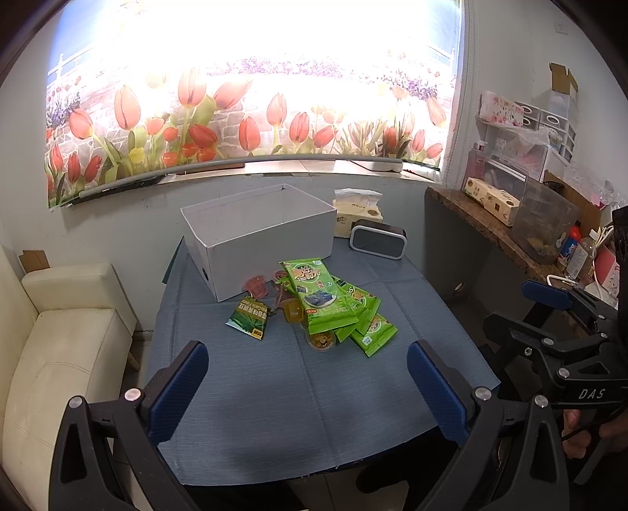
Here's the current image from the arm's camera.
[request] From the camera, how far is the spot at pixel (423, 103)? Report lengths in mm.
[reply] Roughly 638 millimetres
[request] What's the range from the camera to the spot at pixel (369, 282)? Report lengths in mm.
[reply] Roughly 505 millimetres
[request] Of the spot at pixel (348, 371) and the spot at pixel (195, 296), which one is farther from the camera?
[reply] The spot at pixel (195, 296)
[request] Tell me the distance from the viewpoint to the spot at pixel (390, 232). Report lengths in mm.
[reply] Roughly 551 millimetres
